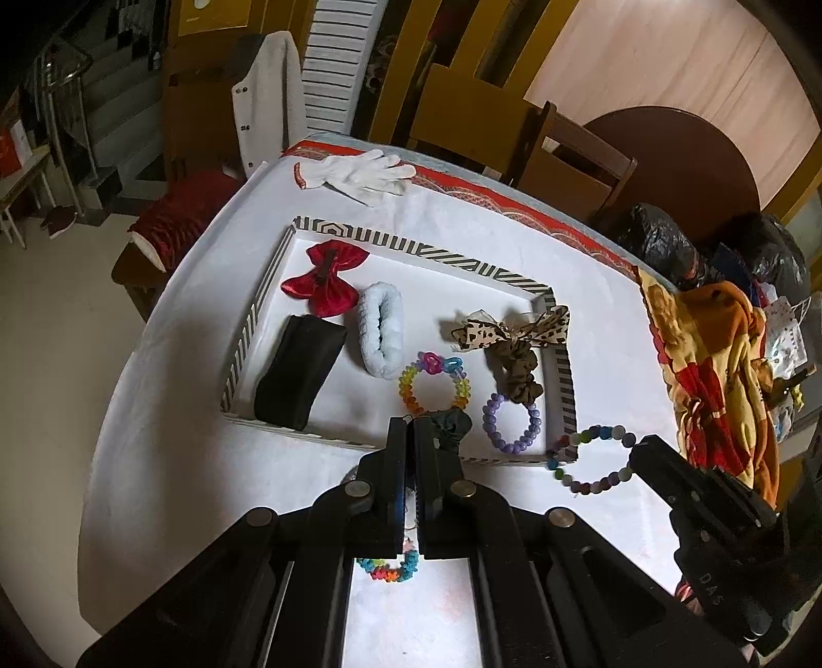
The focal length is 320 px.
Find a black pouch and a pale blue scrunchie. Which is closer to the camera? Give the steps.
Black pouch: at (299, 378), depth ≈ 24.0 cm
Pale blue scrunchie: at (381, 337), depth ≈ 27.1 cm
Compare the depths: 24.0 < 27.1
Closer: black pouch
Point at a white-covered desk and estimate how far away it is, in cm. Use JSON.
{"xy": [179, 462], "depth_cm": 20.1}
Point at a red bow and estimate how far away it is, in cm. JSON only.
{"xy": [324, 278], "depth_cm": 30.3}
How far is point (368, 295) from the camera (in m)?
0.28
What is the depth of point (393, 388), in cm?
29.3
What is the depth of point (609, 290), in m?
0.51
